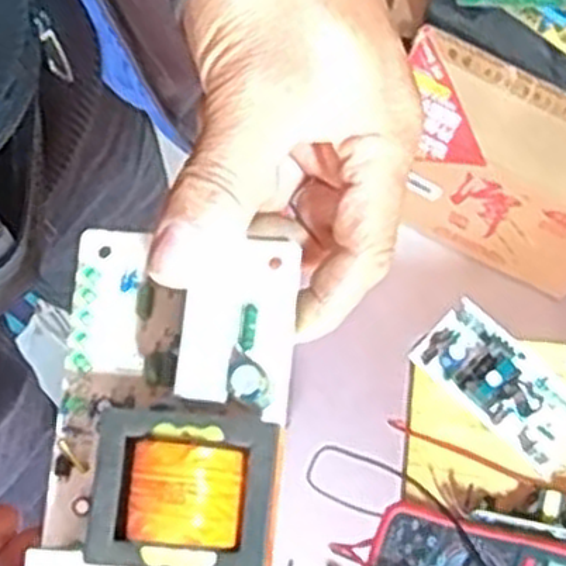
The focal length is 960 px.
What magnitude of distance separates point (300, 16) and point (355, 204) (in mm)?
61

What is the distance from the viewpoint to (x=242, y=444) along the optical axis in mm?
286

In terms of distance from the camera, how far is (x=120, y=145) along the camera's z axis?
1.945 ft

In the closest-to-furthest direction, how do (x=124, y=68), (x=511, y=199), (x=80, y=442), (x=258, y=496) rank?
(x=258, y=496) < (x=80, y=442) < (x=124, y=68) < (x=511, y=199)

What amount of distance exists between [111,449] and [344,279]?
0.093m

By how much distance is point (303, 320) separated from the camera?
0.323 m

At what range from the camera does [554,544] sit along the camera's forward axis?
0.694 m

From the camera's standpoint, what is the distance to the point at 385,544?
2.315 ft

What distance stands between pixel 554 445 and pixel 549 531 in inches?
3.19

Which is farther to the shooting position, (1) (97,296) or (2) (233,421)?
(1) (97,296)

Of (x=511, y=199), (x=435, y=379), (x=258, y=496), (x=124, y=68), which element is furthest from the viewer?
(x=511, y=199)

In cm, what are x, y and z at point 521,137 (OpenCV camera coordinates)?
(27.0, -16.3, 110.3)

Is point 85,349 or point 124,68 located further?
point 124,68

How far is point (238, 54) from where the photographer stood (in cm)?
28.6

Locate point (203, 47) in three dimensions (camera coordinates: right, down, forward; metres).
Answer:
(-0.023, -0.068, 0.290)

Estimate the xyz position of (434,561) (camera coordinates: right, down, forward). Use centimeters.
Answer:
(11.2, 20.6, 69.4)

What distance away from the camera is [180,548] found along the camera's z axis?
276mm

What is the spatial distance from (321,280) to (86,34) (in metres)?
0.193

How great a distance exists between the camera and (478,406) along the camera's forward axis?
770 mm

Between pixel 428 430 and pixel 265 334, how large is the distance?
1.540ft

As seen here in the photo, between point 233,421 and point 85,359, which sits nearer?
point 233,421

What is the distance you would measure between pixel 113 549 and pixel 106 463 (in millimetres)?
26

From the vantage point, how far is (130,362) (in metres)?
0.329
